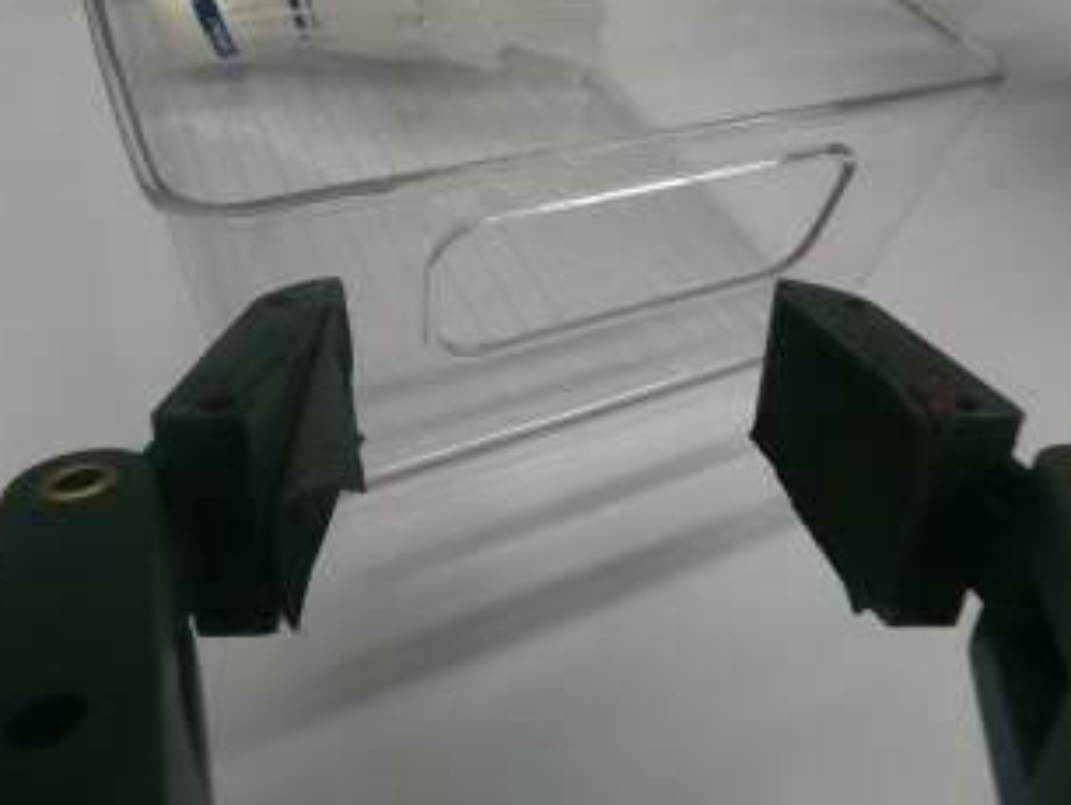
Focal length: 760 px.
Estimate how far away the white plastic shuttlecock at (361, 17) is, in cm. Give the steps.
True size ≈ 16.9 cm
Edges: (152, 17), (603, 17)
Size in the image = 603 − 152 = 451 px
Distance from the camera = focal length × true size / size in the image = 760 × 16.9 / 451 = 28.5 cm
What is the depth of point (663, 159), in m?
0.123
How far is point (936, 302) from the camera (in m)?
0.221
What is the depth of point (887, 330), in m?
0.091
